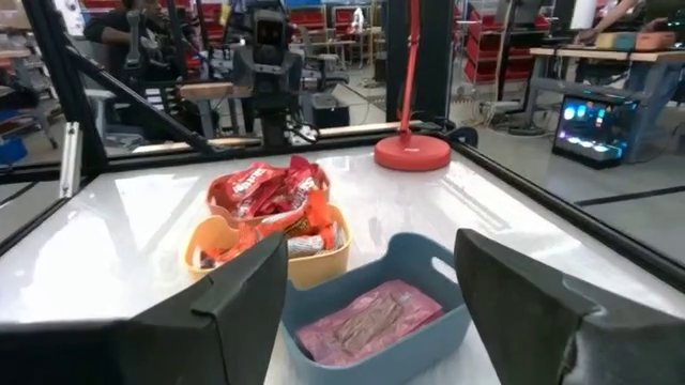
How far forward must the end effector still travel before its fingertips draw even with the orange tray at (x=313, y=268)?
~16.6 centimeters.
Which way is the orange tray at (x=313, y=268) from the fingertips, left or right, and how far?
3.6 centimeters left.
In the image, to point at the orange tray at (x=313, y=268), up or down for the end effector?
Down.
